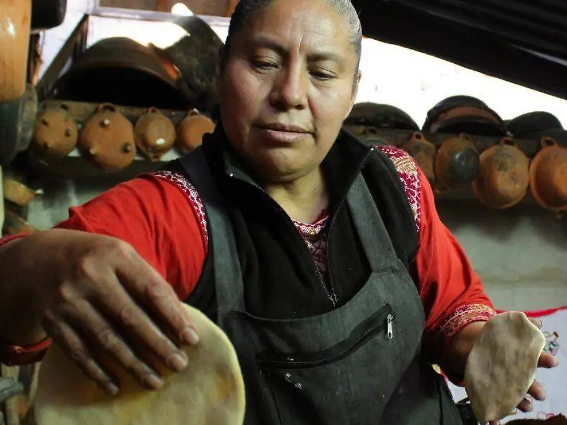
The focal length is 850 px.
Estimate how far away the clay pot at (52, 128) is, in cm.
468.0
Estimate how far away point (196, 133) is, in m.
4.918
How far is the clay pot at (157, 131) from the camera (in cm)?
484.4
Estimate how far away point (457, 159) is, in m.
5.285
